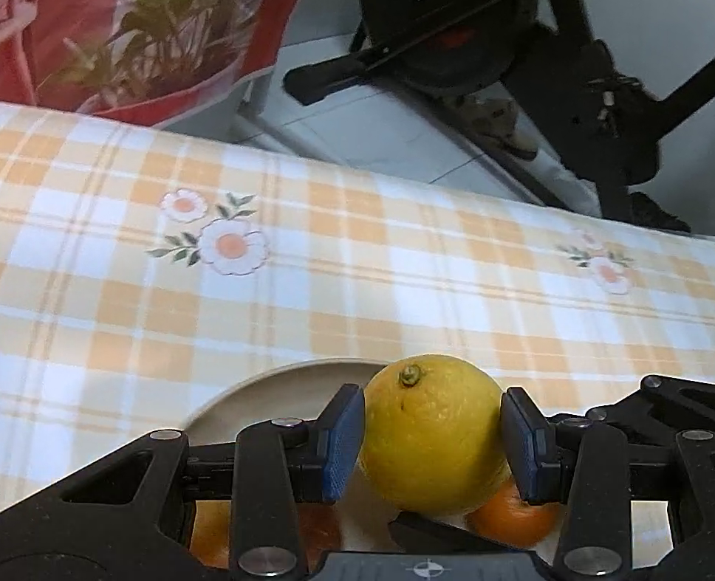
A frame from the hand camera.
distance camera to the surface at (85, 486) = 0.081 meters
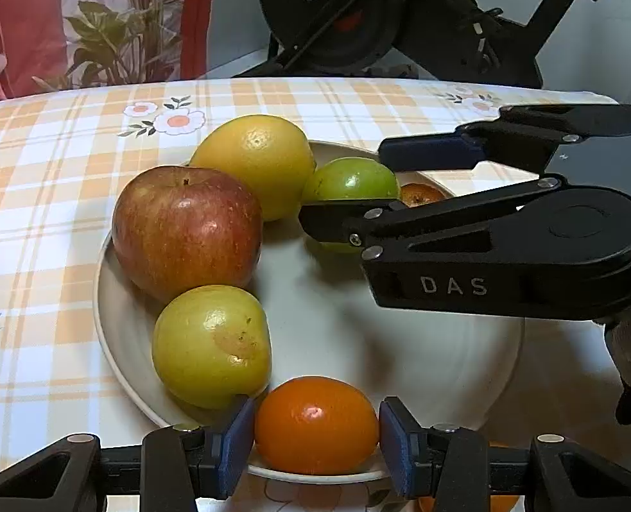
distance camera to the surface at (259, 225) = 0.199 meters
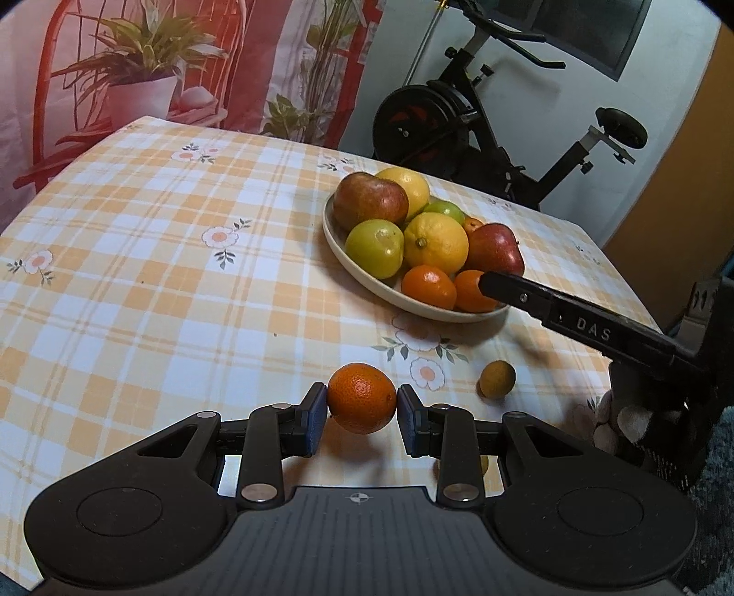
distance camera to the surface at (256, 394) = 0.187 meters
